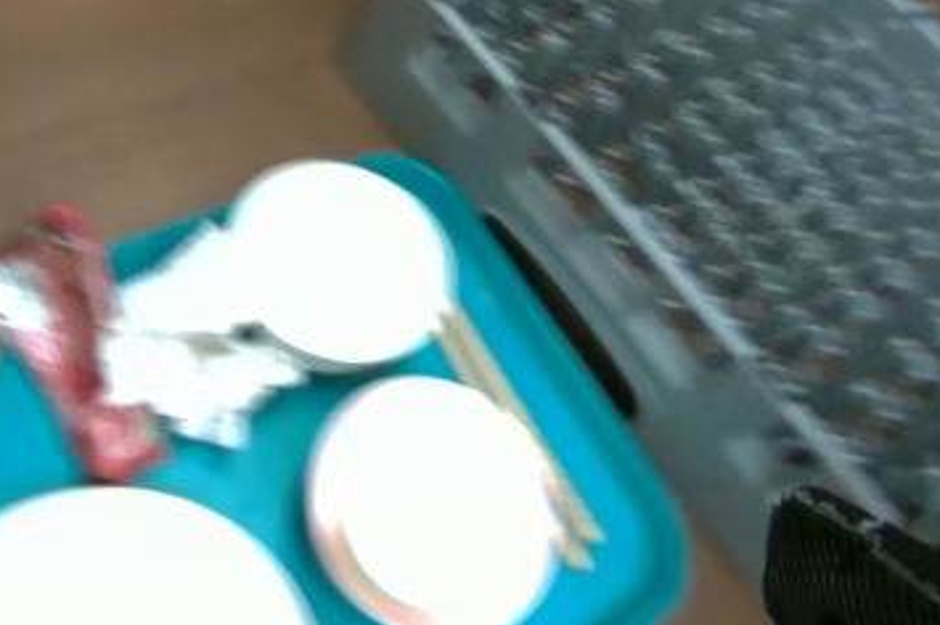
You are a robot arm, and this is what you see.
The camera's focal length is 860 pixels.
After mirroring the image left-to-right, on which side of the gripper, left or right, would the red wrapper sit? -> Right.
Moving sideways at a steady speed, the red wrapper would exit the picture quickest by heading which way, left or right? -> Left.
